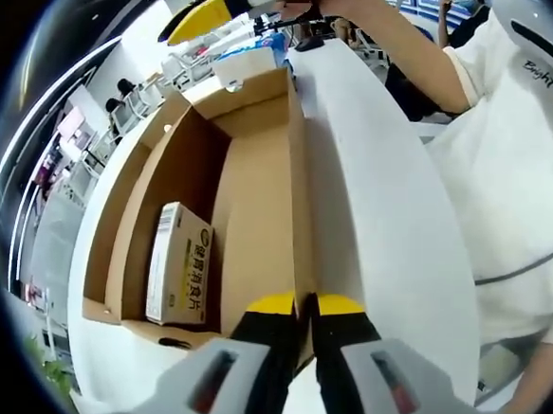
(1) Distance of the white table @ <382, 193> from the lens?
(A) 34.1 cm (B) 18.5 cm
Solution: B
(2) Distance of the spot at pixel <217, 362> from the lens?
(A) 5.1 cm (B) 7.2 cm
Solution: A
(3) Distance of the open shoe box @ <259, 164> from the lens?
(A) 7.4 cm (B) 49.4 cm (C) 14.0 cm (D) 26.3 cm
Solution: D
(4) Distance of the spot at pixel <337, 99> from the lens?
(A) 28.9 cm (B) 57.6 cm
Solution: A
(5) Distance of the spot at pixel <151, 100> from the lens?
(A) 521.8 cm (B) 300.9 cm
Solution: B
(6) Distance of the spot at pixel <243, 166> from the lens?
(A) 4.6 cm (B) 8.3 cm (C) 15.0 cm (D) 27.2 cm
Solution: D
